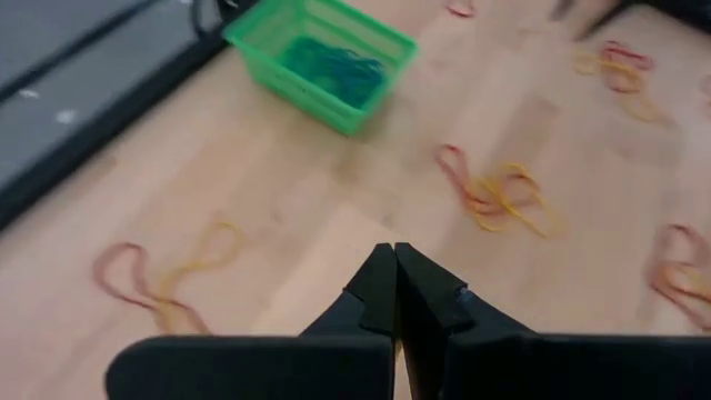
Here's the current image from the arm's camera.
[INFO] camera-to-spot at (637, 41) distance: 49.2 cm
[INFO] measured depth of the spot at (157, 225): 30.2 cm
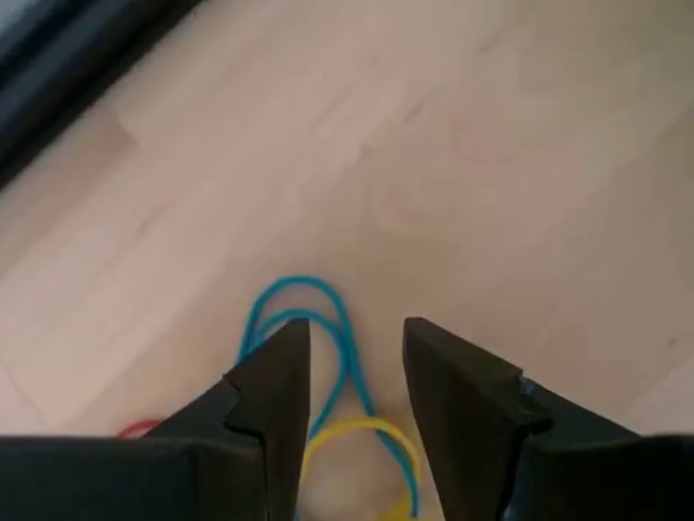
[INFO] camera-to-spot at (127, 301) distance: 13.1 cm
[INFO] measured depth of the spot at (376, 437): 12.7 cm
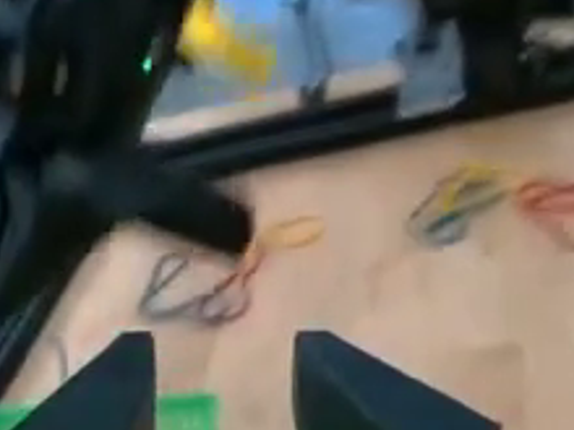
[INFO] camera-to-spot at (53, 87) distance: 31.3 cm
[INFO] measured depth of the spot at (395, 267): 58.7 cm
